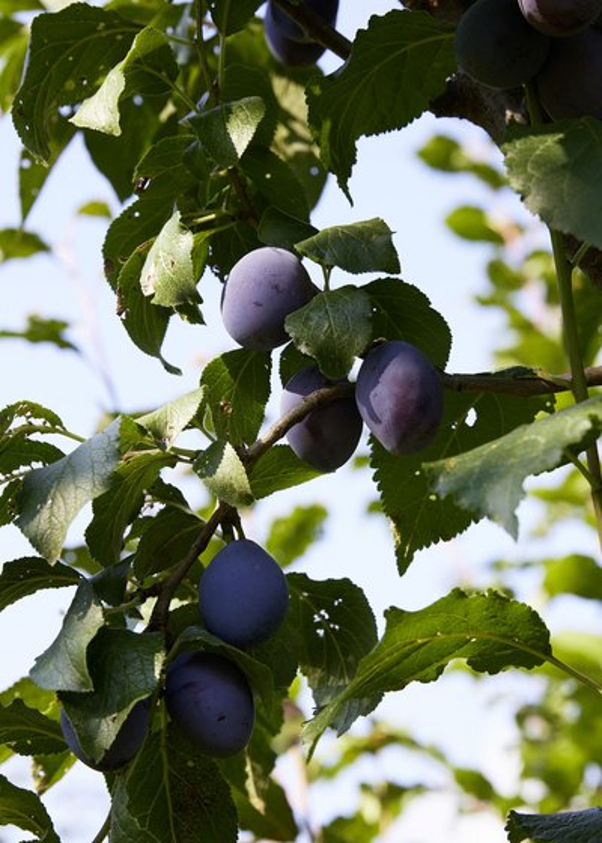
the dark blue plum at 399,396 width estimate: 1.3 inches
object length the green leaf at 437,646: 3.9 inches
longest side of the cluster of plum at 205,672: 4.1 inches
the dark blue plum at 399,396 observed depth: 29.8 inches
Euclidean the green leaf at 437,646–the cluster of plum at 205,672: 3.7 inches
